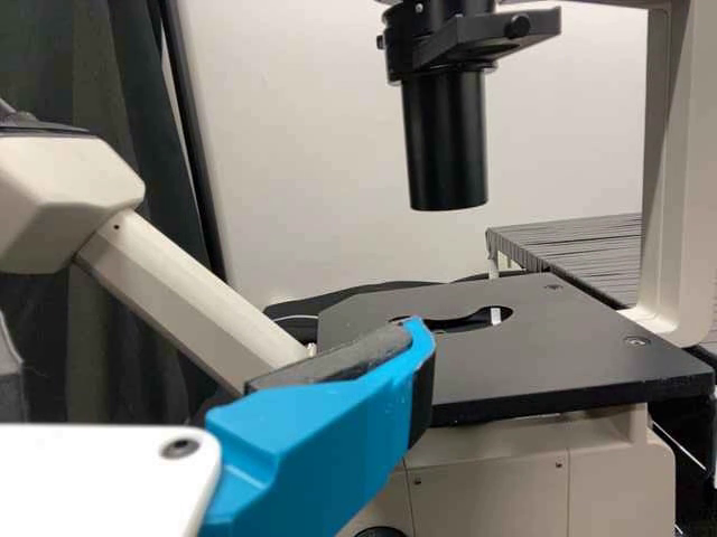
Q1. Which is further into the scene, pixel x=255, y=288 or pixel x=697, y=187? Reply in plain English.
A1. Checking pixel x=255, y=288 against pixel x=697, y=187, the farther from the camera turns out to be pixel x=255, y=288.

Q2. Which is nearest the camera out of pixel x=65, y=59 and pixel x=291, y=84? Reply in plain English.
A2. Between pixel x=65, y=59 and pixel x=291, y=84, the one closer to the camera is pixel x=65, y=59.

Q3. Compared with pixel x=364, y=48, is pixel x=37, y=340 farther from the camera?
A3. no

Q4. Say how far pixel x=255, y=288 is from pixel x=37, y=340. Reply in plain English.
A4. Measured point to point, pixel x=255, y=288 and pixel x=37, y=340 are 46.1 centimetres apart.

